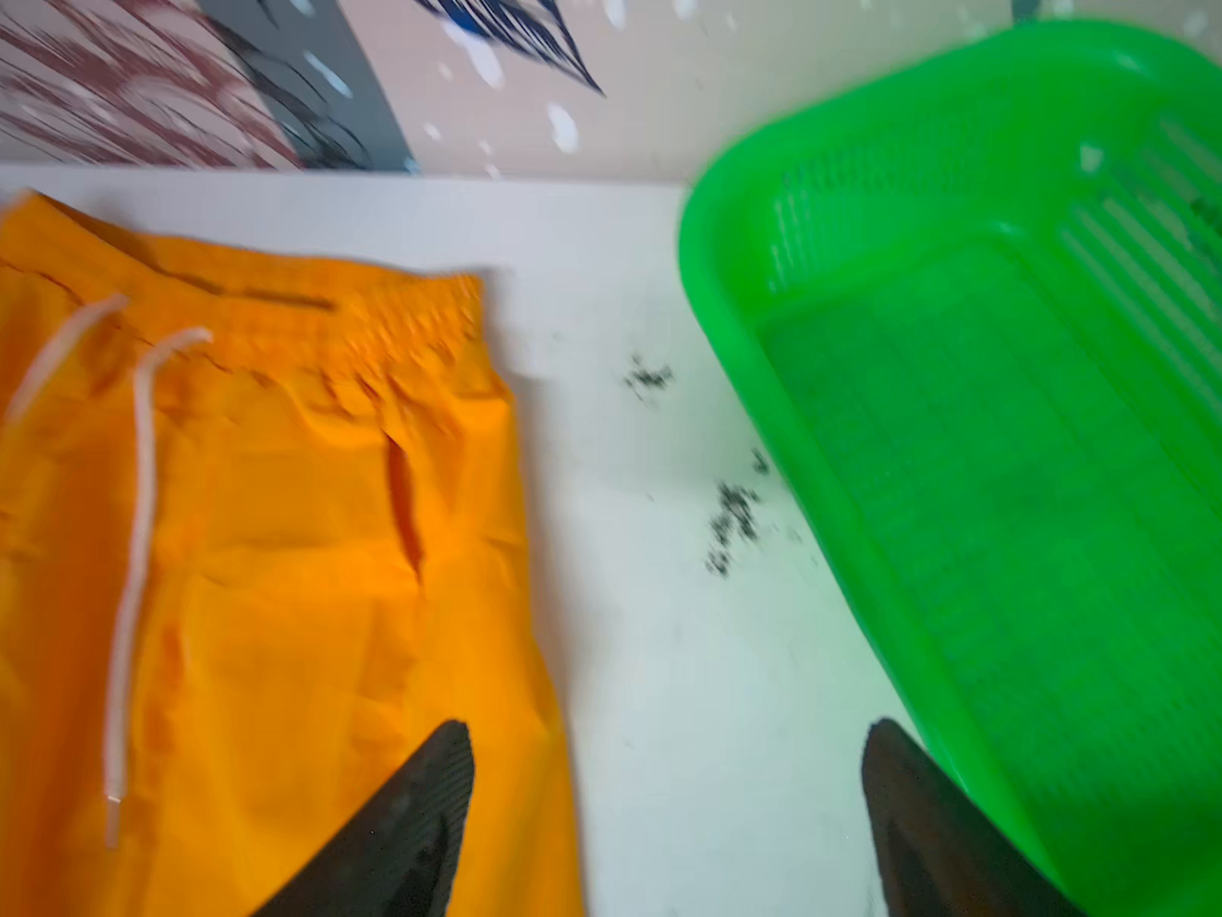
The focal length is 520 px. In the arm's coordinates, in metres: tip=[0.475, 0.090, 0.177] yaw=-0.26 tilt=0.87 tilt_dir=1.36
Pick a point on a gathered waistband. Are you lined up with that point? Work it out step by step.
Gathered waistband: at (321, 313)
Going straight down, the gripper lands at: (683, 706)
Offset right in the image ≈ -0.208 m
Offset up in the image ≈ 0.198 m
Image right, in the arm's axes = (cos(yaw), sin(yaw)) = (cos(-0.26), sin(-0.26)) = (0.966, -0.257)
Image up, in the arm's axes = (-sin(yaw), cos(yaw)) = (0.257, 0.966)
Move = offset right × image right + offset up × image up = -0.208 × (0.966, -0.257) + 0.198 × (0.257, 0.966) = (-0.150, 0.245) m
New position = tip + move = (0.475, 0.090) + (-0.150, 0.245) = (0.325, 0.335) m
Distance to move = √((-0.150)² + 0.245²) = 0.287 m
Lined up (within 0.02 m)? 0.287 ≥ 0.02, so no
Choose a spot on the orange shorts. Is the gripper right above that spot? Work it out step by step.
Orange shorts: at (331, 568)
Going straight down, the gripper lands at: (683, 706)
Offset right in the image ≈ -0.171 m
Offset up in the image ≈ 0.059 m
Image right, in the arm's axes = (cos(yaw), sin(yaw)) = (cos(-0.26), sin(-0.26)) = (0.966, -0.257)
Image up, in the arm's axes = (-sin(yaw), cos(yaw)) = (0.257, 0.966)
Move = offset right × image right + offset up × image up = -0.171 × (0.966, -0.257) + 0.059 × (0.257, 0.966) = (-0.150, 0.101) m
New position = tip + move = (0.475, 0.090) + (-0.150, 0.101) = (0.325, 0.191) m
Distance to move = √((-0.150)² + 0.101²) = 0.181 m
Lined up (within 0.02 m)? 0.181 ≥ 0.02, so no
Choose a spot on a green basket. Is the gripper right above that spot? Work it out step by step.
Green basket: at (1045, 284)
Going straight down, the gripper lands at: (683, 706)
Offset right in the image ≈ 0.219 m
Offset up in the image ≈ 0.211 m
Image right, in the arm's axes = (cos(yaw), sin(yaw)) = (cos(-0.26), sin(-0.26)) = (0.966, -0.257)
Image up, in the arm's axes = (-sin(yaw), cos(yaw)) = (0.257, 0.966)
Move = offset right × image right + offset up × image up = 0.219 × (0.966, -0.257) + 0.211 × (0.257, 0.966) = (0.266, 0.148) m
New position = tip + move = (0.475, 0.090) + (0.266, 0.148) = (0.741, 0.238) m
Distance to move = √(0.266² + 0.148²) = 0.304 m
Lined up (within 0.02 m)? 0.304 ≥ 0.02, so no
